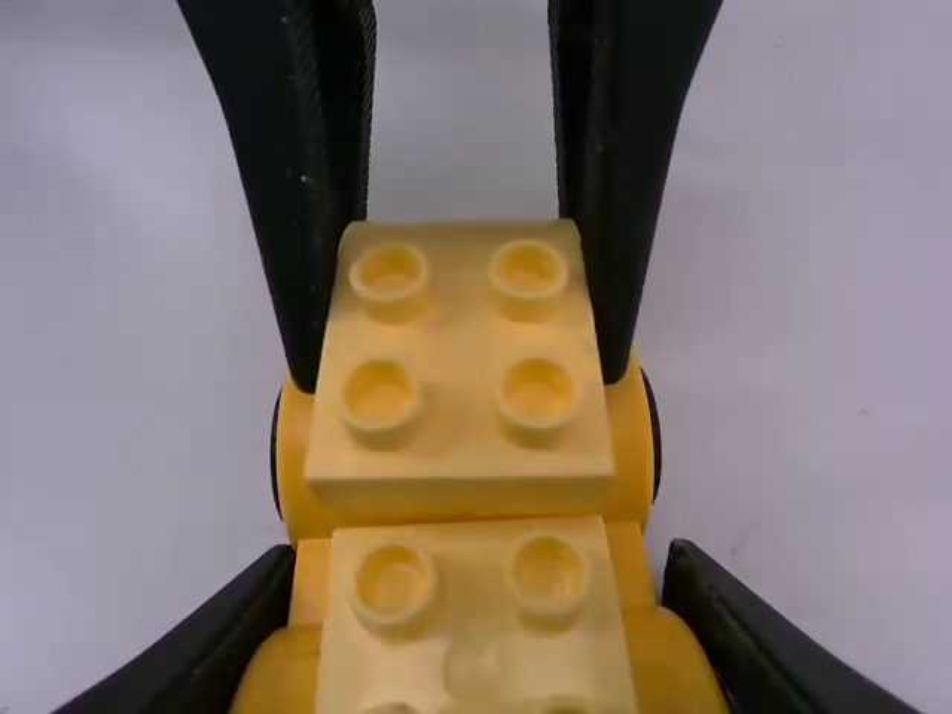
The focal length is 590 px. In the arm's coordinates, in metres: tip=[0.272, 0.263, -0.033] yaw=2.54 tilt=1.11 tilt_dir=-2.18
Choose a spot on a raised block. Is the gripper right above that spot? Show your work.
Raised block: at (458, 342)
Where the gripper would land: (482, 577)
Error right in the picture ≈ -0.003 m
Error up in the picture ≈ 0.015 m
Picture right, in the arm's axes = (cos(yaw), sin(yaw)) = (cos(2.54), sin(2.54)) = (-0.824, 0.566)
Picture up, in the arm's axes = (-sin(yaw), cos(yaw)) = (-0.566, -0.824)
Move = error right * picture right + error up * picture up = -0.003 * (-0.824, 0.566) + 0.015 * (-0.566, -0.824) = (-0.006, -0.014) m
New position = tip + move = (0.272, 0.263) + (-0.006, -0.014) = (0.266, 0.249) m
Distance to move = sqrt((-0.006)^2 + (-0.014)^2) = 0.015 m
Lined up (within 0.02 m)? 0.015 < 0.02, so yes
